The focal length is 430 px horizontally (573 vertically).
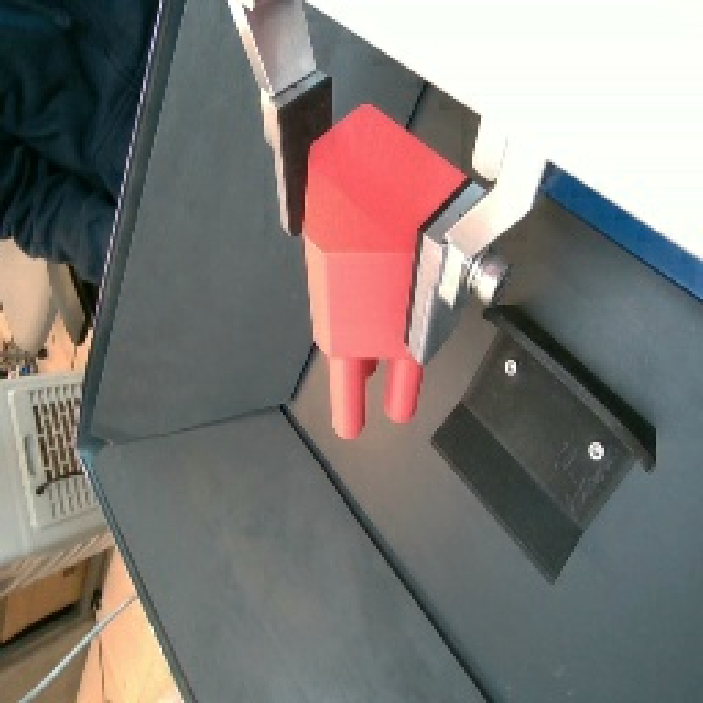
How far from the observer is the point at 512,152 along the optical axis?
0.087 meters

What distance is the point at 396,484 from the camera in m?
0.427

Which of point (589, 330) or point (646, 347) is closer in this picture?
point (646, 347)

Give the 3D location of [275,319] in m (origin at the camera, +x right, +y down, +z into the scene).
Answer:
(-0.072, -0.025, 0.460)

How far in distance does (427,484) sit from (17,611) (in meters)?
2.584

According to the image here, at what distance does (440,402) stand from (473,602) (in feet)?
0.459

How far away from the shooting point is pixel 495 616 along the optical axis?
37.6cm

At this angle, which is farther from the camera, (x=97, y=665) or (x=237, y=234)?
(x=97, y=665)

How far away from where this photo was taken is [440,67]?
83 mm

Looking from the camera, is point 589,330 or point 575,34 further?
point 589,330

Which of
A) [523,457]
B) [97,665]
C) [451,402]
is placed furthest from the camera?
[97,665]

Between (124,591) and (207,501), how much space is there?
225.1cm

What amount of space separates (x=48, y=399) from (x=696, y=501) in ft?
4.122

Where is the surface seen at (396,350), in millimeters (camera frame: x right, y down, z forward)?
(18, 0, 146)

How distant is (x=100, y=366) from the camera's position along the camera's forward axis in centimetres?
50.0

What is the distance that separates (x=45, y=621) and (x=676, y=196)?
3.043 meters

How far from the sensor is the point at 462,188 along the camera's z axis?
12.3 cm

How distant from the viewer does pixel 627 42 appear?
6.1 centimetres

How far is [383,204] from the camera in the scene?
0.122 metres

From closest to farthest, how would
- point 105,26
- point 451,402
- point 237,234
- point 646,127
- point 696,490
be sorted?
point 646,127 < point 696,490 < point 451,402 < point 237,234 < point 105,26

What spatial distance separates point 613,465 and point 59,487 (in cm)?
115.6

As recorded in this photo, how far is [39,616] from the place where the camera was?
2254 mm

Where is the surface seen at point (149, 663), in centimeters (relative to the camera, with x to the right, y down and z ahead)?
(-107.4, 129.8, 235.3)
